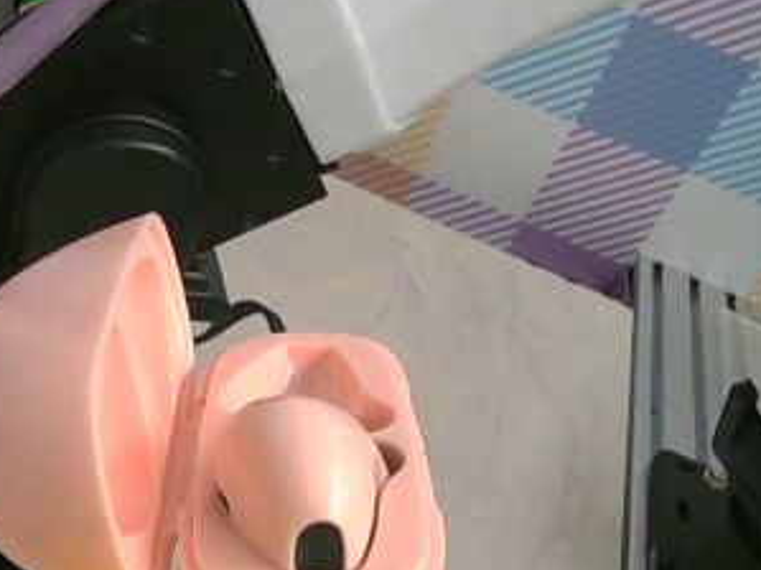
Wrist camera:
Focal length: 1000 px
The real width of the pink earbud is roughly 14mm.
The camera sees the pale pink plastic charging case at a depth of 79mm.
